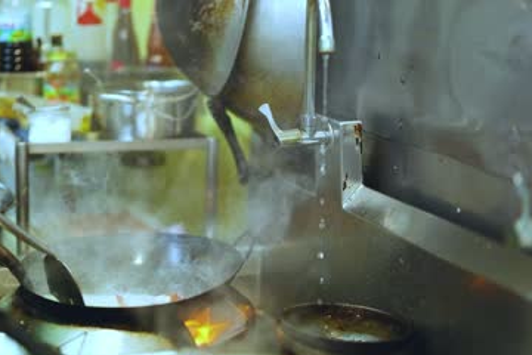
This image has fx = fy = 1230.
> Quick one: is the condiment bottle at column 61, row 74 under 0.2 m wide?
Yes.
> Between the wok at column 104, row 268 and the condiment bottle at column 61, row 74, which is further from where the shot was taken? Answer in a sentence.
My answer is the condiment bottle.
